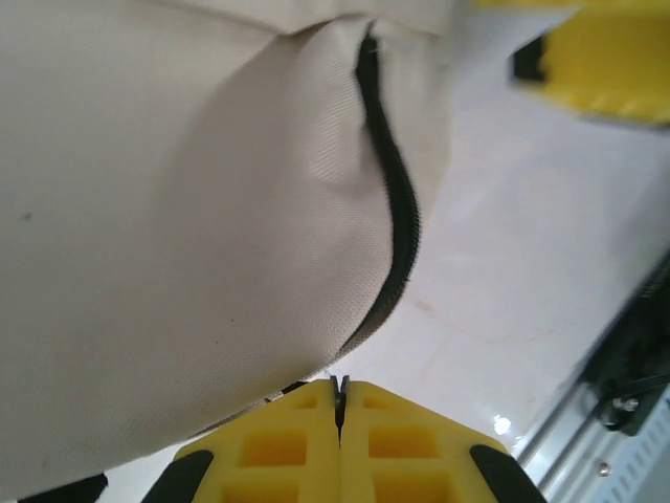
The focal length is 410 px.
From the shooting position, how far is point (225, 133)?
0.160 m

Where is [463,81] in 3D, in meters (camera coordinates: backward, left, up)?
(-0.230, -0.072, 0.095)

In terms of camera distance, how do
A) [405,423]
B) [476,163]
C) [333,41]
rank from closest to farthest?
1. [405,423]
2. [333,41]
3. [476,163]

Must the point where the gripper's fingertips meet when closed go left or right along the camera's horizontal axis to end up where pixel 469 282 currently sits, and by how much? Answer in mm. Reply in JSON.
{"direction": "right", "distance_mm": 76}

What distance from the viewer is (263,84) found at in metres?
0.166

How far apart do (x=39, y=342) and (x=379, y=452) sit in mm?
130

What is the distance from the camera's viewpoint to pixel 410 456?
0.240ft

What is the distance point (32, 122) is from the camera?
5.57 inches

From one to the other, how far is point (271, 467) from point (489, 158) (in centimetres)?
22.3

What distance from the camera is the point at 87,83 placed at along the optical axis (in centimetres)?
14.9

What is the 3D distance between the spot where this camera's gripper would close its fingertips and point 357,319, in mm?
47

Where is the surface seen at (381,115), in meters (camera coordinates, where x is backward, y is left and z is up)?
(-0.182, -0.020, 0.060)

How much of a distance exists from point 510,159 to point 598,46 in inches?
3.68

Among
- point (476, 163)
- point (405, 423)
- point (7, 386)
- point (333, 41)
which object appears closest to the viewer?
point (405, 423)

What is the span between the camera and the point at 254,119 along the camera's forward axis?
164mm

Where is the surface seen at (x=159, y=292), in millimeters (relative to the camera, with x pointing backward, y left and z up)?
(-151, 65, -15)

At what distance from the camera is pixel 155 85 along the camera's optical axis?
0.507 ft

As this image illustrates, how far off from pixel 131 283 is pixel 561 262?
25.4cm

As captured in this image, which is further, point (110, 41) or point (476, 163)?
point (476, 163)

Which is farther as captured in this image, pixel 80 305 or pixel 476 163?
pixel 476 163

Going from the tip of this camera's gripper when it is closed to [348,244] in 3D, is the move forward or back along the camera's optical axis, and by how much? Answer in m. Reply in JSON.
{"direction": "forward", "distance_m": 0.059}

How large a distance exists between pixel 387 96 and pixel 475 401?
0.180 meters

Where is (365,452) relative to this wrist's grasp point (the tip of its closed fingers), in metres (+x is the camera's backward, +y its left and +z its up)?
(0.030, -0.003, 0.003)

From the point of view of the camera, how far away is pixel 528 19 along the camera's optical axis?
24.9 centimetres

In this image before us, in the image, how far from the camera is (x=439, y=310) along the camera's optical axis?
0.754 feet

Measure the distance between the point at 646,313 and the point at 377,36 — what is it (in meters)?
0.278

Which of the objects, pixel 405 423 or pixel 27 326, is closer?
pixel 405 423
